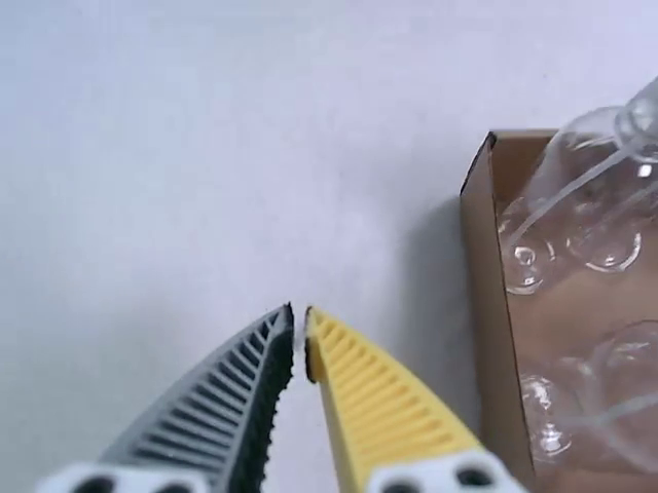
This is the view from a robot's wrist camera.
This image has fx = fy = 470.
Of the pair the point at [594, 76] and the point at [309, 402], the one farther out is the point at [594, 76].
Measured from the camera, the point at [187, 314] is 22.3 cm away.
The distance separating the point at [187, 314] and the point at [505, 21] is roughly 25.0 cm.
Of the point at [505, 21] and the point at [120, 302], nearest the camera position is the point at [120, 302].
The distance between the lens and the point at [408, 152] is 25.3 cm.
